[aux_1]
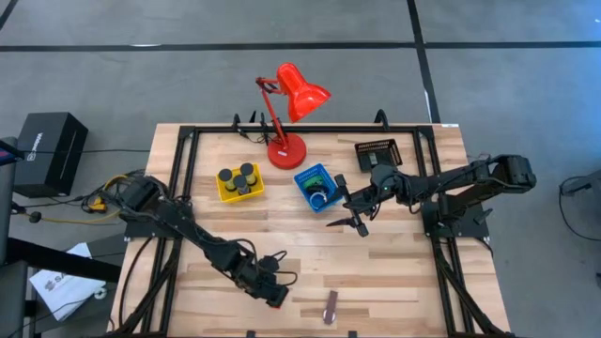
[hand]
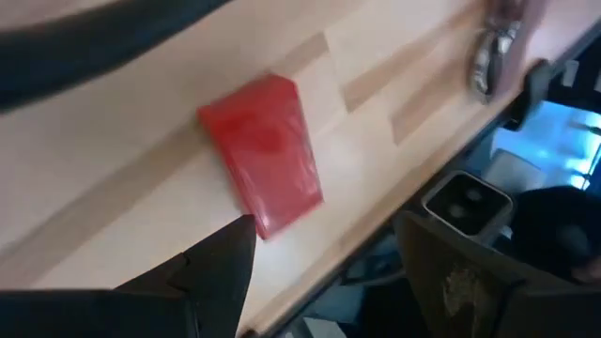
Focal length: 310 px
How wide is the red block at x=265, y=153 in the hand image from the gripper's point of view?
My estimate is 1.3 inches.
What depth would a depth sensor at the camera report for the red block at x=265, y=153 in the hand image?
Around 4.6 inches.
